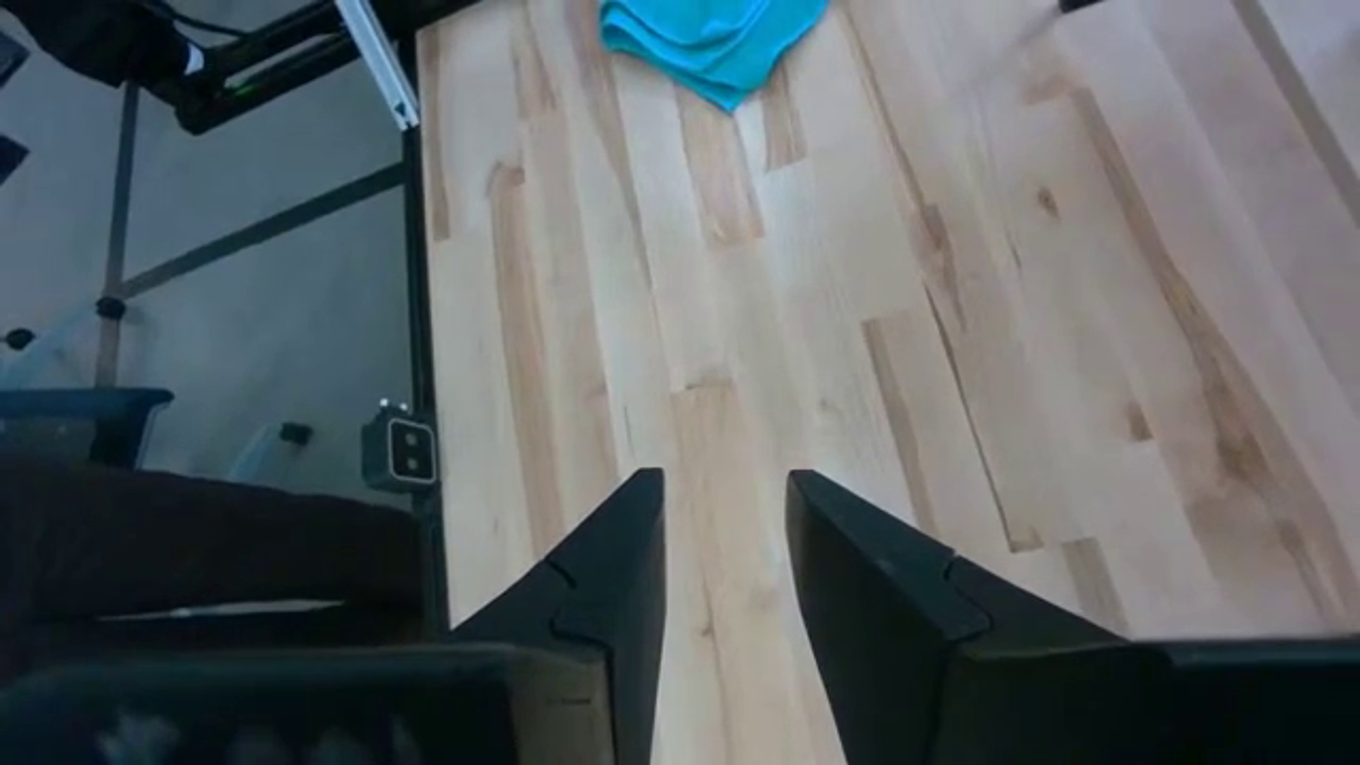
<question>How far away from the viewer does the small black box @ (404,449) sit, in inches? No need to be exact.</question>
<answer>About 19in</answer>
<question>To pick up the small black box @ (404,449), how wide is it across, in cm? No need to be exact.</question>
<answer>About 5cm</answer>
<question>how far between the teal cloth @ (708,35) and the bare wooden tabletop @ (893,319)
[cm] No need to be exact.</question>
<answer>About 26cm</answer>
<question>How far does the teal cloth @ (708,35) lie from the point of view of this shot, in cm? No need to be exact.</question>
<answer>About 52cm</answer>
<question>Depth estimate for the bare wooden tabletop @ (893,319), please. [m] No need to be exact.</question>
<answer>About 0.44m</answer>
